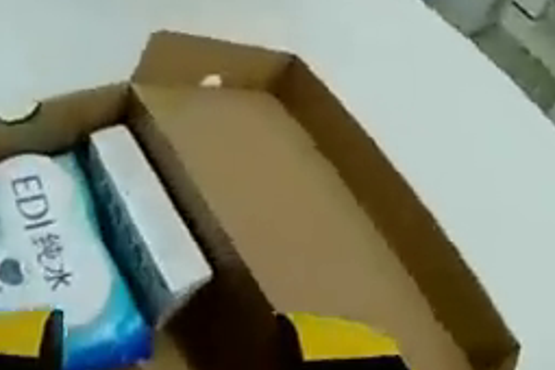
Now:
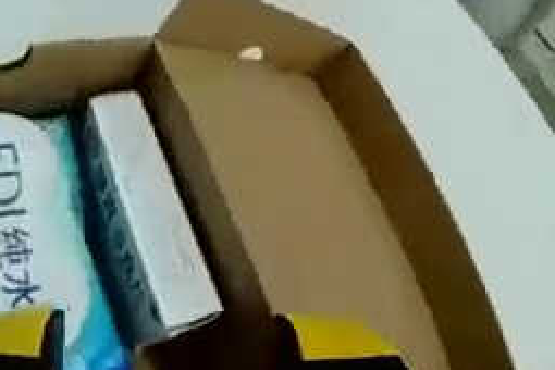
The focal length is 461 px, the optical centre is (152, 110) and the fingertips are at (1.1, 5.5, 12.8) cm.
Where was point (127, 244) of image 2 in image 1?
[135, 239]
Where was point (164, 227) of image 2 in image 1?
[162, 223]
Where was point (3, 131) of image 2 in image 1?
[28, 167]
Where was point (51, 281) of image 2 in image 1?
[79, 269]
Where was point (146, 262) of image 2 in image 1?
[152, 250]
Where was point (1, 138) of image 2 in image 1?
[27, 172]
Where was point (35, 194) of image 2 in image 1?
[59, 209]
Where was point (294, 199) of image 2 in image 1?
[262, 189]
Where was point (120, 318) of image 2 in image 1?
[138, 295]
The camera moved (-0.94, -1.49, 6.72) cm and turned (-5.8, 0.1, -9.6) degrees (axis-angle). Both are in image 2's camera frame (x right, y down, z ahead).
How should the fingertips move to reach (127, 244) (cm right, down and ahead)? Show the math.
In image 1: (135, 239)
Lens distortion: small
Without the rotation = (135, 239) rotated by (5.8, -0.1, 9.6) degrees = (118, 186)
Parallax in y = 186 − 244 = -58 px
Pixels from centre = 186 − 110 = 76 px
Depth = (focal length × move down − pixels from centre × move ahead) ÷ parallax = (461 × (-1.49) − 76 × 6.72) ÷ (-58) = (-686.89 − 510.72) ÷ (-58) = -1197.61 ÷ (-58) = 20.6 cm
Right of the camera ≈ -1.2 cm
Down from the camera ≈ 6.2 cm
From the fingertips = (right, down, depth) − fingertips = (-1.2, 6.2, 20.6) − (1.1, 5.5, 12.8) = (-2.3, 0.7, 7.8) cm
Would closing now pinch that exact spot? no
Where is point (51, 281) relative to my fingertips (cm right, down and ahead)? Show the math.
In image 1: (79, 269)
Lens distortion: large, but it mostly cancels out here
Without the rotation = (79, 269) rotated by (5.8, -0.1, 9.6) degrees = (59, 205)
Parallax in y = 205 − 281 = -76 px
Pixels from centre = 205 − 110 = 95 px
Depth = (focal length × move down − pixels from centre × move ahead) ÷ parallax = (461 × (-1.49) − 95 × 6.72) ÷ (-76) = (-686.89 − 638.4) ÷ (-76) = -1325.29 ÷ (-76) = 17.4 cm
Right of the camera ≈ -4.1 cm
Down from the camera ≈ 6.9 cm
From the fingertips = (right, down, depth) − fingertips = (-4.1, 6.9, 17.4) − (1.1, 5.5, 12.8) = (-5.2, 1.4, 4.6) cm
Would closing now pinch that exact spot? no
